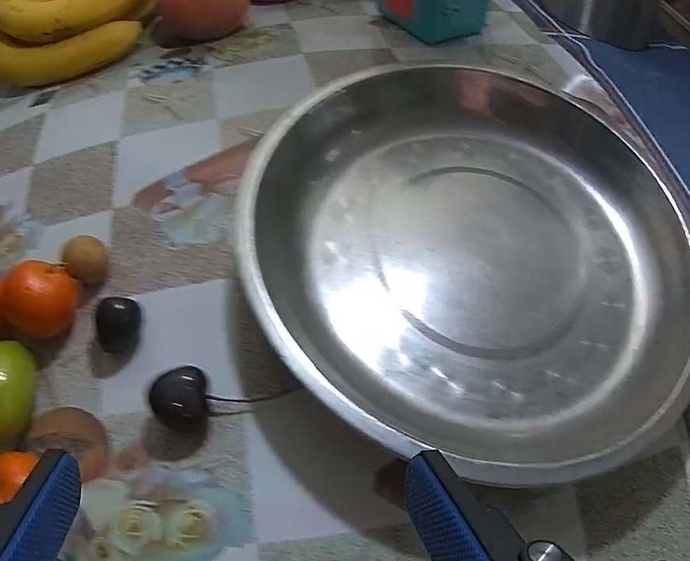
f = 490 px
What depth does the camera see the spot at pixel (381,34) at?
13.7 inches
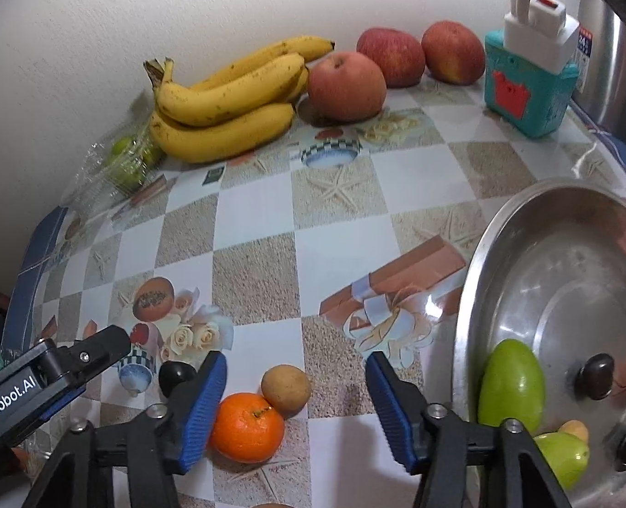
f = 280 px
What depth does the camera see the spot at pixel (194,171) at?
10.9 inches
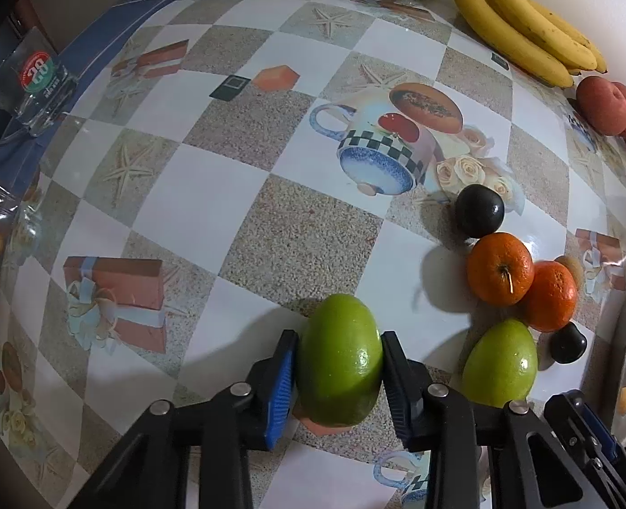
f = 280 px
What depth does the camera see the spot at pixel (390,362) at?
3.5 inches
